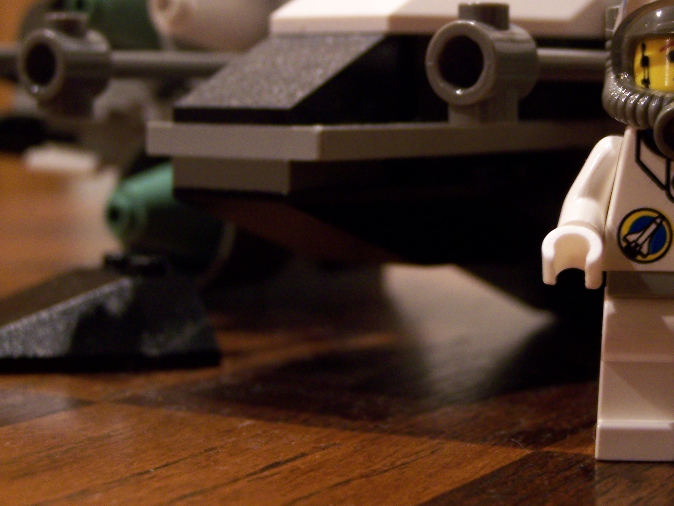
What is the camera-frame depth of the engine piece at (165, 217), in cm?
27.0
